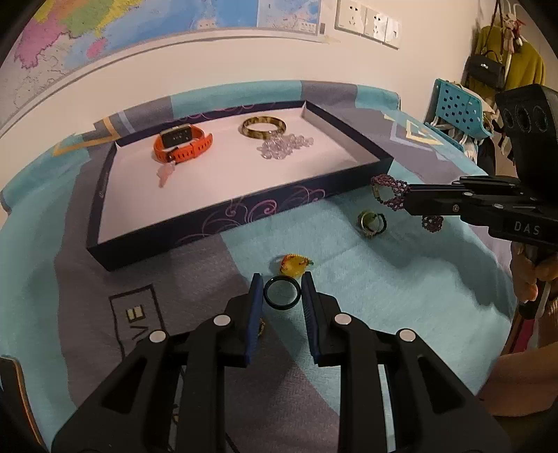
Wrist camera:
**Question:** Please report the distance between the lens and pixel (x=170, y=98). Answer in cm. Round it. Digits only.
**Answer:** 27

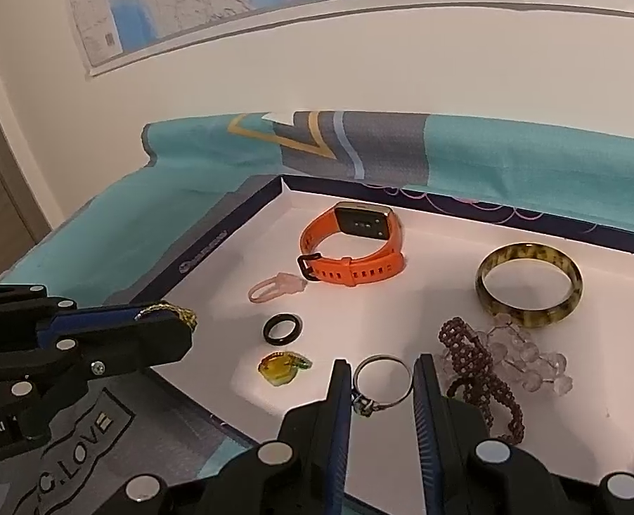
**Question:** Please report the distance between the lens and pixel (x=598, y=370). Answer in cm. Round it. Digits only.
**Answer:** 17

